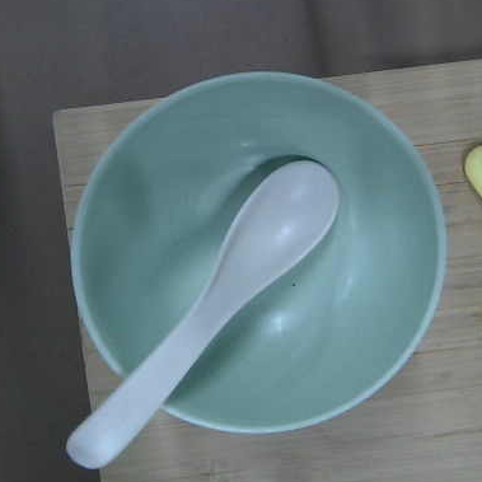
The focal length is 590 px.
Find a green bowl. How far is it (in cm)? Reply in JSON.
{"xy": [317, 344], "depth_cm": 25.6}
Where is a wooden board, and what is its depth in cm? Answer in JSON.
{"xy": [438, 436], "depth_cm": 32.3}
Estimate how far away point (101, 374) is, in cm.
31.8
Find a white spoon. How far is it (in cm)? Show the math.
Location: (282, 220)
Edges: (73, 460), (326, 171)
Size in pixels = √((326 - 73)² + (460 - 171)²) = 384 px
Actual size ≈ 14.8 cm
Depth = focal length × actual size / size in pixels = 590 × 14.8 / 384 = 22.7 cm
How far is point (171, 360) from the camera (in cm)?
21.8
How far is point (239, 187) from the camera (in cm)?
26.1
